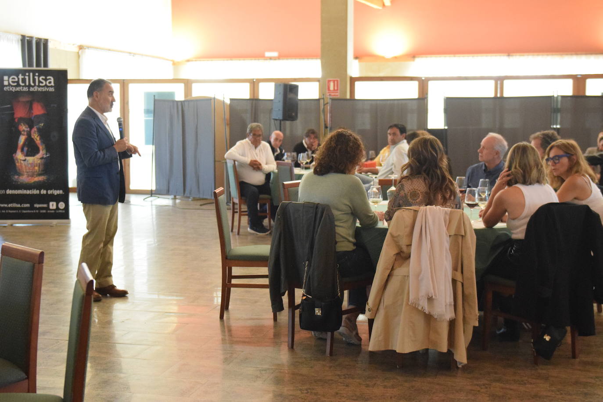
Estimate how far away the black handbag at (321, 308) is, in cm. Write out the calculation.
Opposite edges: (335, 269), (335, 331)
True size: about 34.1 cm
Apparent size = 331 - 269 = 62 px
Focal length: about 620 px
Depth = focal length * true size / apparent size = 620 * 34.1 / 62 = 341.0 cm
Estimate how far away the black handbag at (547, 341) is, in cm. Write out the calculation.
Opposite edges: (564, 328), (544, 359)
True size: about 20.2 cm
Apparent size = sqrt((564 - 544)^2 + (359 - 328)^2) = 37 px
Depth = focal length * true size / apparent size = 620 * 20.2 / 37 = 338.5 cm
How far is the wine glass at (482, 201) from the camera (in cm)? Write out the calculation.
Opposite edges: (480, 186), (480, 217)
True size: about 19.1 cm
Apparent size = 217 - 186 = 31 px
Depth = focal length * true size / apparent size = 620 * 19.1 / 31 = 382.0 cm
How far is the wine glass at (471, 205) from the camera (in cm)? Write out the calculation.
Opposite edges: (471, 187), (471, 219)
True size: about 19.8 cm
Apparent size = 219 - 187 = 32 px
Depth = focal length * true size / apparent size = 620 * 19.8 / 32 = 383.6 cm
